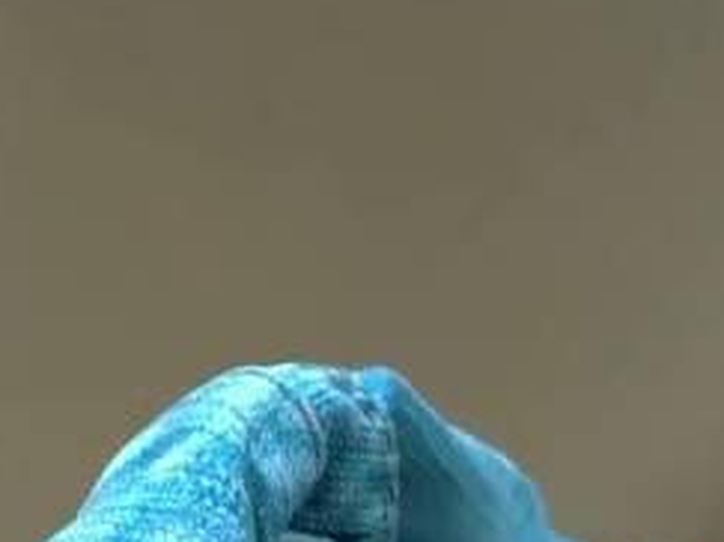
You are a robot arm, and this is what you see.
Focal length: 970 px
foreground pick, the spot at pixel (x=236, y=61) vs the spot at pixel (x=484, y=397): spot at pixel (x=236, y=61)
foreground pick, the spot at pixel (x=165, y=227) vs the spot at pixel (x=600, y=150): spot at pixel (x=165, y=227)
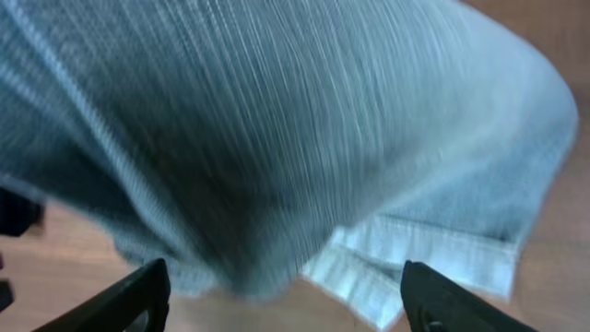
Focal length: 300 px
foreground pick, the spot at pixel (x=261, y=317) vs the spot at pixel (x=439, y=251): spot at pixel (x=439, y=251)
